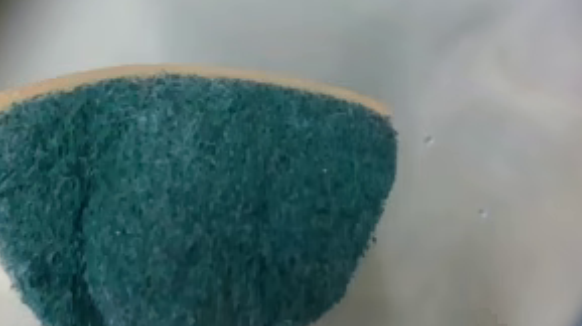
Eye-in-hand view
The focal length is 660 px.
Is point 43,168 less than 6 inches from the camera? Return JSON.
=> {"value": true}
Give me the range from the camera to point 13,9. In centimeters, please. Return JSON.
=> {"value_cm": 15}
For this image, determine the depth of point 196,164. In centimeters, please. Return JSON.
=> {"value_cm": 8}
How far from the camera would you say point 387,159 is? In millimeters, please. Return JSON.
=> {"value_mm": 87}
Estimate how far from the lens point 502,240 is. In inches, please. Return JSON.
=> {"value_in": 7}
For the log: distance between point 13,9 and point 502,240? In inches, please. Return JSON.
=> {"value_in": 5}
